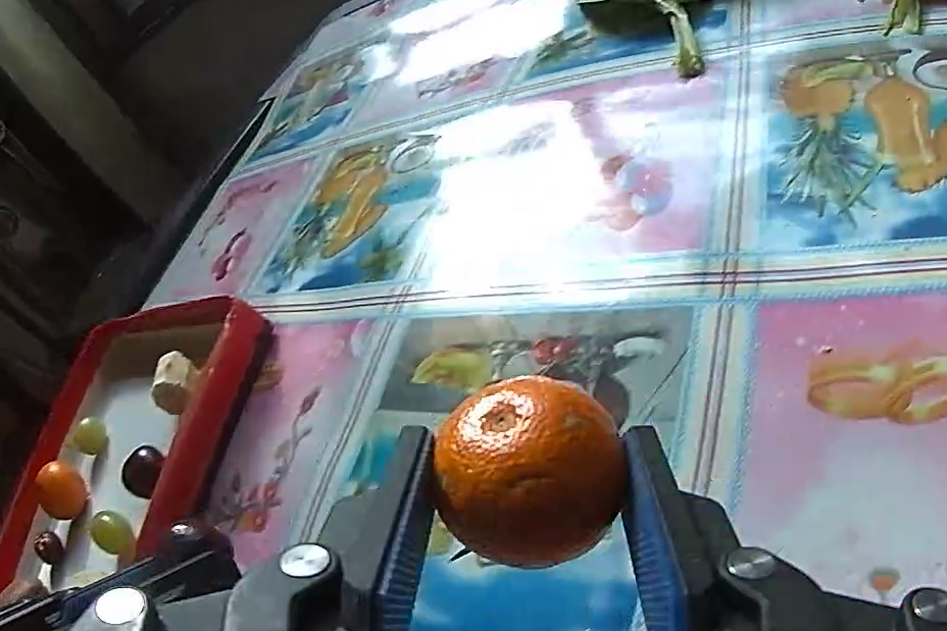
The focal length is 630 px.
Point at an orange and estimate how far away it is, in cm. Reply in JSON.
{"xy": [528, 456], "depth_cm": 10.3}
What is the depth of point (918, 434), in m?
0.143
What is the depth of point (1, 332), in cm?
146.6
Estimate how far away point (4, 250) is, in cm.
127.0
